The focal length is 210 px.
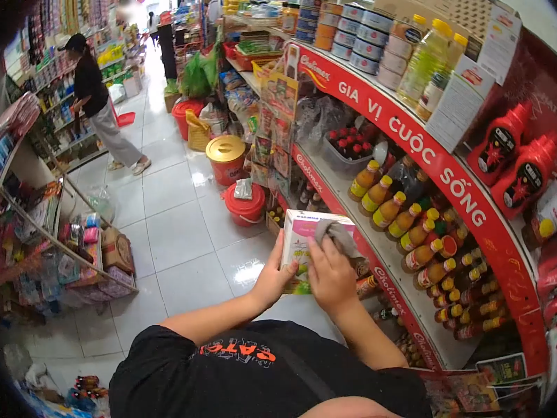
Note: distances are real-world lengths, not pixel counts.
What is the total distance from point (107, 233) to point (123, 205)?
0.635m

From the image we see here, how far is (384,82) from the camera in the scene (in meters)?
0.377

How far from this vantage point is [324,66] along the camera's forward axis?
47.9 centimetres

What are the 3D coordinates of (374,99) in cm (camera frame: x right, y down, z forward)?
(20.5, -23.4, 38.1)

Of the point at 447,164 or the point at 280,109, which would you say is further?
the point at 280,109

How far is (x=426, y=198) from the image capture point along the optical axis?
0.543m

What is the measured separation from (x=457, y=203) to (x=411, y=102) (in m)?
0.229

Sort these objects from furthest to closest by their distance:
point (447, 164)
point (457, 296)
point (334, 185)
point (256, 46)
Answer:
1. point (256, 46)
2. point (334, 185)
3. point (457, 296)
4. point (447, 164)

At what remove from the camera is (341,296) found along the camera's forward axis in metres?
0.307

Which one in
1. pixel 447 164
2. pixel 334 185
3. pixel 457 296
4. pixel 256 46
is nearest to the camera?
pixel 447 164

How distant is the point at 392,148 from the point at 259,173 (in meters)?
0.658

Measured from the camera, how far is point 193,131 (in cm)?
194.5

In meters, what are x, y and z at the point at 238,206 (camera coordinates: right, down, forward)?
(-0.275, -0.019, 1.442)

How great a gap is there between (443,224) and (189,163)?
2.101 metres

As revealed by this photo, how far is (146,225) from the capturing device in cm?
155.8

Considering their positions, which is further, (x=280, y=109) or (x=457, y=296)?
(x=280, y=109)

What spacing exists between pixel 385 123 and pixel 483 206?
26.1 centimetres

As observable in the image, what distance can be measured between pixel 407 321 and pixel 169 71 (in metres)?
3.603

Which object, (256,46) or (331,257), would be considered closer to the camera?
(331,257)

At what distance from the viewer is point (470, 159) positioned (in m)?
0.259

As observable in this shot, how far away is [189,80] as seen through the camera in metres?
1.878

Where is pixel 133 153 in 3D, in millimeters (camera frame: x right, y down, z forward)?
(-1533, -560, 1824)

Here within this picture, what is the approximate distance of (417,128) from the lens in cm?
31.5
